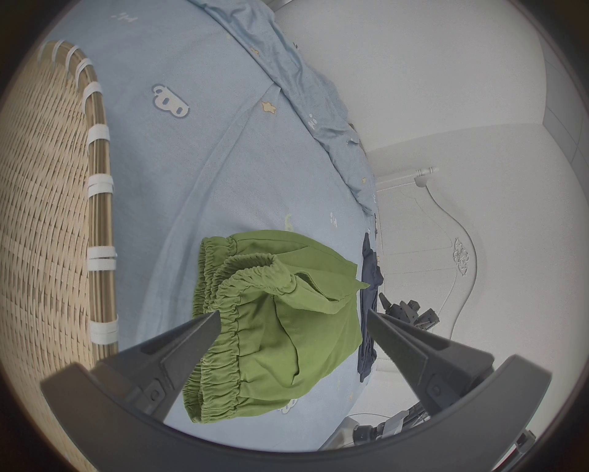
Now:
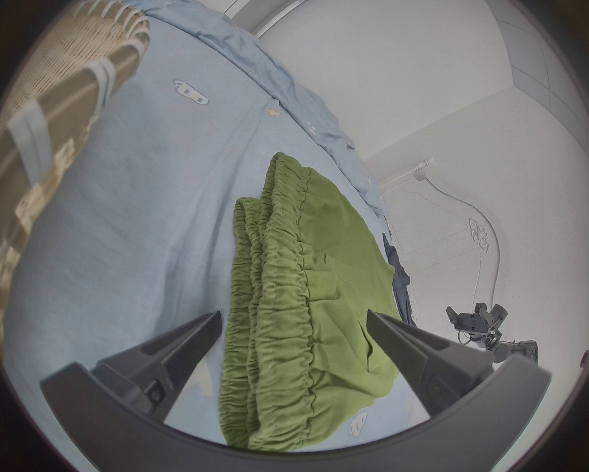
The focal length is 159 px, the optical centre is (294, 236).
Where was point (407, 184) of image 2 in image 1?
[405, 188]
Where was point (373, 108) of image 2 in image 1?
[391, 102]
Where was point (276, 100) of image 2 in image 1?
[277, 88]
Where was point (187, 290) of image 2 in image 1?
[164, 315]
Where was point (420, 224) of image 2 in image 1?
[407, 230]
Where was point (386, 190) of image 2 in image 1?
[383, 188]
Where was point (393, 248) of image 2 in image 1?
[371, 251]
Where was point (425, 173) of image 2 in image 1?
[426, 181]
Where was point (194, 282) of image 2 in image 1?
[168, 309]
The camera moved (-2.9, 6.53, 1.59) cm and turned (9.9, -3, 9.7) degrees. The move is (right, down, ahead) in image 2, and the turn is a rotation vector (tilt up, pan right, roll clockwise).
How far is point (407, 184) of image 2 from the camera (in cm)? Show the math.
In image 1: (405, 188)
Lens distortion: too large to triangulate
Depth by eye: about 105.5 cm
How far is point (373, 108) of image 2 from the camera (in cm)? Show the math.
In image 1: (391, 102)
Lens distortion: too large to triangulate
Depth by eye: about 111.1 cm
